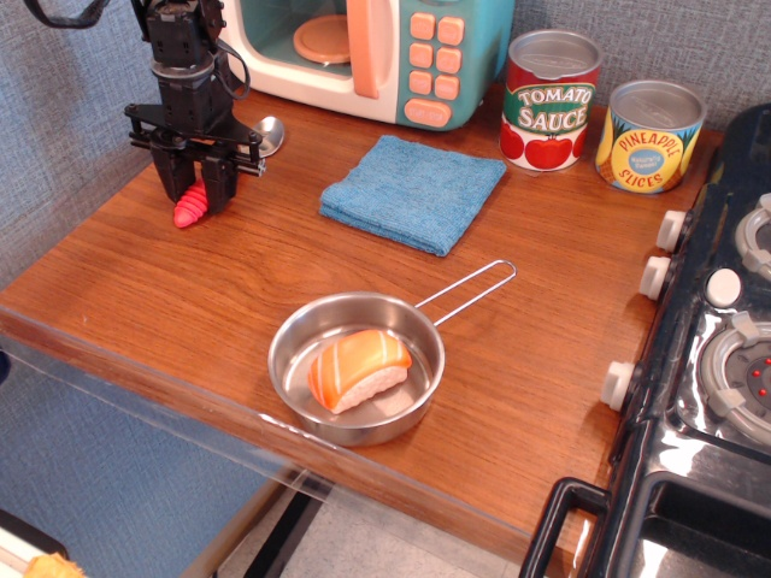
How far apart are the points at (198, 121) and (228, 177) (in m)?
0.045
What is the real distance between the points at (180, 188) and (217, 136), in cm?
6.8
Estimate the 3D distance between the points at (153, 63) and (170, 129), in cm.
4.7
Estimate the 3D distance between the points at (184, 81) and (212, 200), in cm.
9.5
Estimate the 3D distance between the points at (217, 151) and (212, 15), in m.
0.091
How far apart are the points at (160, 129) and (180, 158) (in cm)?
2.5
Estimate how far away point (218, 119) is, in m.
0.505
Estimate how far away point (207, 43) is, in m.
0.460
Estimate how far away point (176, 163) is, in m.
0.524
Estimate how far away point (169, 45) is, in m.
0.450
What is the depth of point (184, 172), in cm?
53.9
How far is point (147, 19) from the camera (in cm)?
44.1
